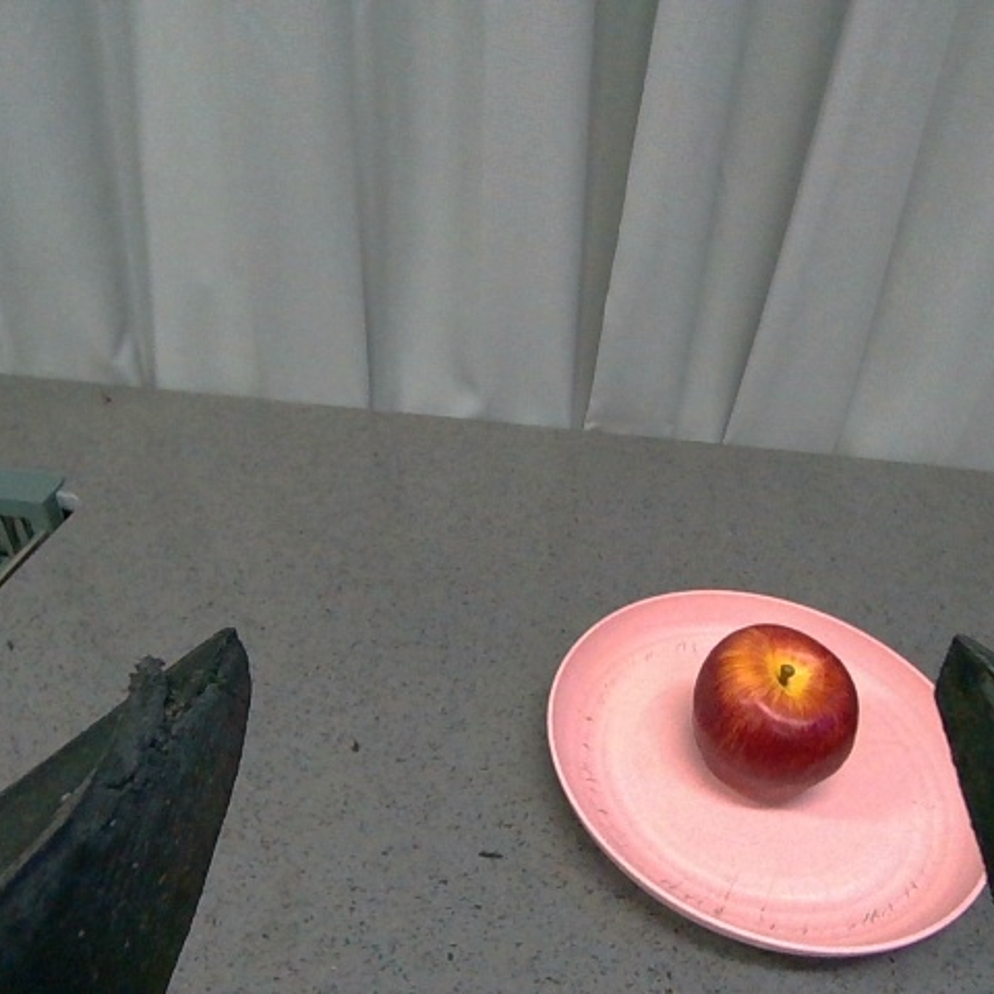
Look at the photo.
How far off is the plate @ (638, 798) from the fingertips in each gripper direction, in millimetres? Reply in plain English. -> 54 millimeters right, 265 millimeters down and 206 millimeters forward in the hand's frame.
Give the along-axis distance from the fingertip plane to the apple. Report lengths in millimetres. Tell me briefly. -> About 204 millimeters, forward only.
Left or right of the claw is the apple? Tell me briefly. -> Right, as far as I can tell.
